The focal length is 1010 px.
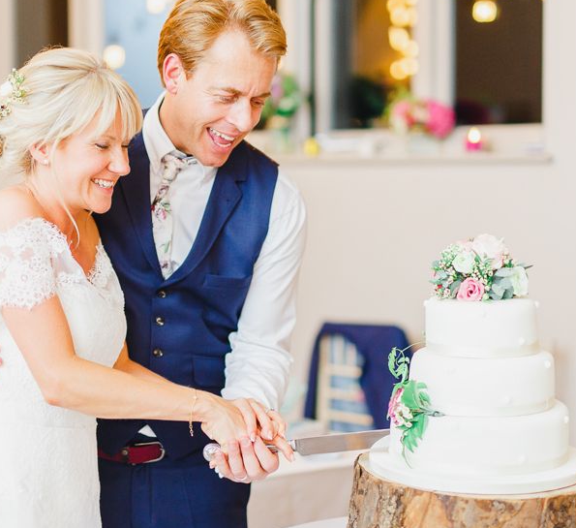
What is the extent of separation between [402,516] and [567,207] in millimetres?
2498

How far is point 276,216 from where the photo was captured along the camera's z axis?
2.06 meters

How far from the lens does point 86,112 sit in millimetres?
1681

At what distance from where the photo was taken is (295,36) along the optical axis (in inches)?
194

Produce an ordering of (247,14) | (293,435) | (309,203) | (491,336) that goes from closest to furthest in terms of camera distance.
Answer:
(491,336) < (247,14) < (293,435) < (309,203)

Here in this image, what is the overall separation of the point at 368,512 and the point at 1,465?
0.61 m

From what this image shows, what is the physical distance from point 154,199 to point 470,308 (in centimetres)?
72

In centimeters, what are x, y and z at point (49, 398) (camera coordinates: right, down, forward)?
(-38, 22, 162)

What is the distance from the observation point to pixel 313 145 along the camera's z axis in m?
4.77

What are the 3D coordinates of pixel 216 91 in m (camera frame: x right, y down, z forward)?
(-0.13, -0.32, 1.87)

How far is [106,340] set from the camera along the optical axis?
1751mm

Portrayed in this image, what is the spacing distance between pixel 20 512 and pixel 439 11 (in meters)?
3.50

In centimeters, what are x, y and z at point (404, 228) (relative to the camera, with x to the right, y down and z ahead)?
(50, -15, 433)

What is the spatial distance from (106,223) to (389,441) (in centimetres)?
69

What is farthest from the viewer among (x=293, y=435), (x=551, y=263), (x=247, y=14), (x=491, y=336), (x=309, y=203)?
(x=309, y=203)

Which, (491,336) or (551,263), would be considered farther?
(551,263)

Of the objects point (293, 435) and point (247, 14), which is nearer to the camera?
point (247, 14)

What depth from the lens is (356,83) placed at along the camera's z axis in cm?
493

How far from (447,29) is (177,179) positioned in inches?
113

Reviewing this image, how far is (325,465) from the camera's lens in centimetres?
280

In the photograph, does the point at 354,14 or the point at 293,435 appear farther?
the point at 354,14

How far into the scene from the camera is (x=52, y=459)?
67.5 inches

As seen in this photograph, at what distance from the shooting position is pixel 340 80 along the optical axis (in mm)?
4954
